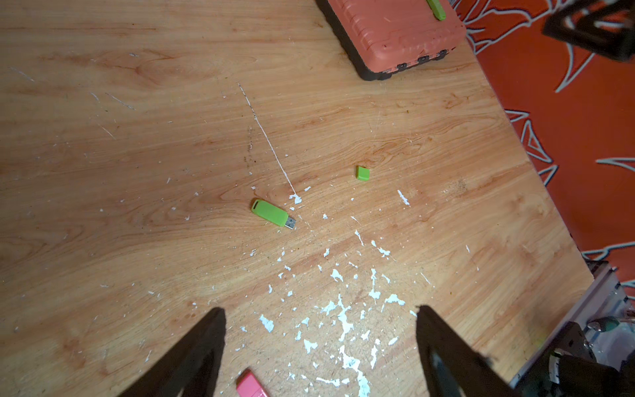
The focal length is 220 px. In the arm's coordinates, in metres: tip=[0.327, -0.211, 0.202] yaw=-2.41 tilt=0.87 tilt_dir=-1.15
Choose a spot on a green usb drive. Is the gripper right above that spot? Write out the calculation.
Green usb drive: at (265, 210)
Going straight down, the gripper lands at: (268, 292)
Gap right in the image ≈ -0.011 m
Gap up in the image ≈ 0.088 m
Image right, in the arm's axes = (cos(yaw), sin(yaw)) = (cos(-2.41), sin(-2.41)) = (-0.744, -0.668)
Image up, in the arm's axes = (-sin(yaw), cos(yaw)) = (0.668, -0.744)
Move = gap right × image right + gap up × image up = -0.011 × (-0.744, -0.668) + 0.088 × (0.668, -0.744) = (0.067, -0.058) m
New position = tip + move = (0.327, -0.211) + (0.067, -0.058) = (0.394, -0.269) m
Distance to move = √(0.067² + (-0.058)²) = 0.089 m
Lined up (within 0.02 m)? 0.089 ≥ 0.02, so no
